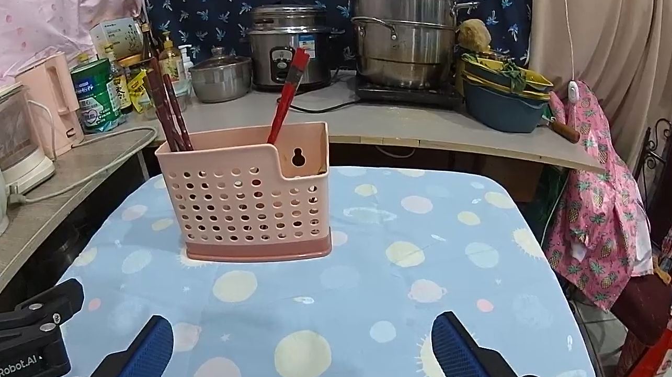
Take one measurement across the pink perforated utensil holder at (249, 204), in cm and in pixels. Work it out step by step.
Physical size ≈ 15.9 cm
Edges: (241, 128), (251, 261)
Size in the image = √((251 − 241)² + (261 − 128)²) = 133 px
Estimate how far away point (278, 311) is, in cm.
32.4
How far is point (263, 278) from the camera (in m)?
0.364
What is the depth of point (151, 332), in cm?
9.5
